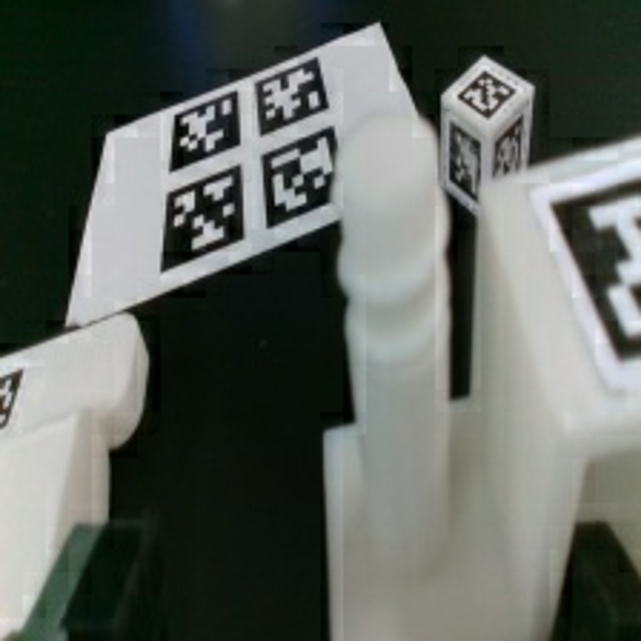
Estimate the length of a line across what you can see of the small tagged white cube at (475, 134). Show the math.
Physical span ≈ 4.0 cm
Edges: (442, 132), (527, 139)
Span in the image = √((527 − 442)² + (139 − 132)²) = 85 px
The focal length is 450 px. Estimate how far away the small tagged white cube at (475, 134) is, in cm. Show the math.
Depth = focal length × physical span / span in the image = 450 × 4.0 / 85 = 21.2 cm
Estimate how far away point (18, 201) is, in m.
0.318
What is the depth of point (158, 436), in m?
0.198
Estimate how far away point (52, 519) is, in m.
0.149
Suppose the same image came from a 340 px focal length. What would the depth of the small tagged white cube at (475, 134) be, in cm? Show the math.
Depth = focal length × physical span / span in the image = 340 × 4.0 / 85 = 16.0 cm
